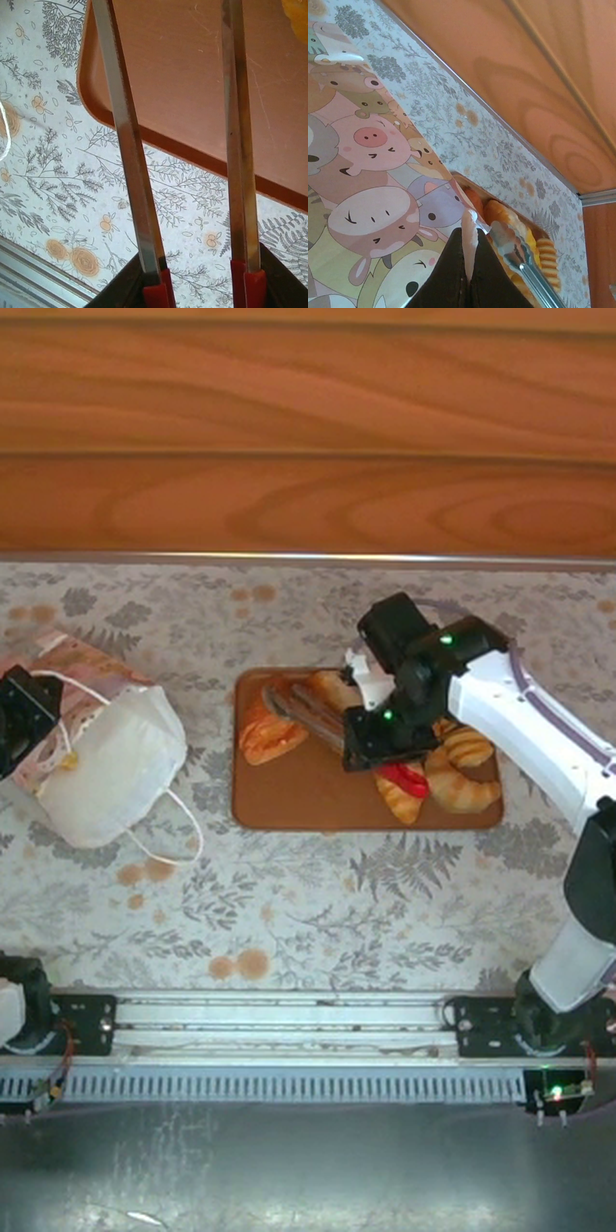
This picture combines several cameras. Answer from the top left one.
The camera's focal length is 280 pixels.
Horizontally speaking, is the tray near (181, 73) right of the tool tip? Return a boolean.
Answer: False
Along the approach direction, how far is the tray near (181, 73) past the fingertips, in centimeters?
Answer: 16
